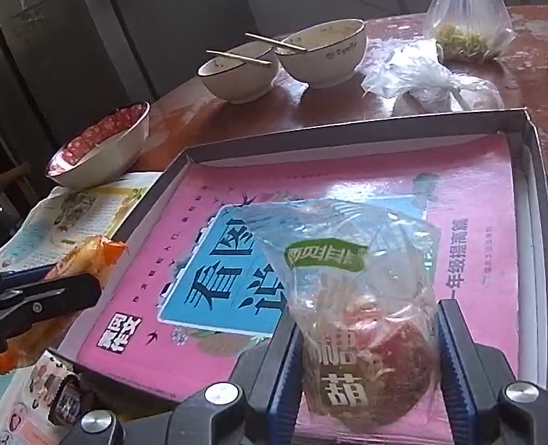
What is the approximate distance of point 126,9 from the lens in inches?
35.98

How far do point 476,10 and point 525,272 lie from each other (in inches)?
13.24

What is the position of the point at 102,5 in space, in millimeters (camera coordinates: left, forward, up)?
(432, 858, 490)

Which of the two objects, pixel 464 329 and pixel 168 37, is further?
pixel 168 37

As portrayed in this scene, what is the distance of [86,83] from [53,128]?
12.07 inches

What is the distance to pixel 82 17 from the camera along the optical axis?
0.848 metres

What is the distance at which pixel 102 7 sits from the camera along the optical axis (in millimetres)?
858

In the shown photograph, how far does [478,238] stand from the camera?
220 mm

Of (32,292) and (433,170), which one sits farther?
(433,170)

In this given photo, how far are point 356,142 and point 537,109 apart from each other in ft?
0.549

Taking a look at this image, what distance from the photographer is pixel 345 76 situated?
48.3cm

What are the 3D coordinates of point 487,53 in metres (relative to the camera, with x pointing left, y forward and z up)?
(-0.226, 0.397, 0.187)

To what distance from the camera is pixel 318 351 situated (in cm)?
9.1

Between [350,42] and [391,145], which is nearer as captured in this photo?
[391,145]

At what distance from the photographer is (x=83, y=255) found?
0.713 ft

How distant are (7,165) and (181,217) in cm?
161.9

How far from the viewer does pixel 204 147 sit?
0.391m

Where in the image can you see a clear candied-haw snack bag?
[358,321]
